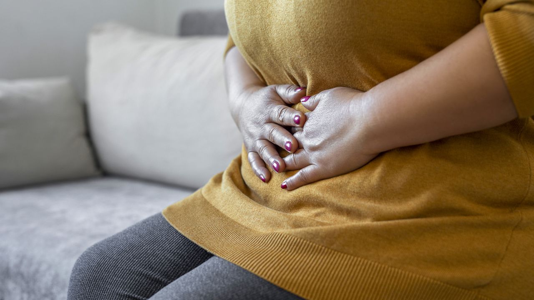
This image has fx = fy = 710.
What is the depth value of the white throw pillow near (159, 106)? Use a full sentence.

The distance from the camera to the white throw pillow near (159, 106) is 1.85m.

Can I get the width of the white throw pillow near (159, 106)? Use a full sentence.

Width-wise, the white throw pillow near (159, 106) comes in at 0.50m.

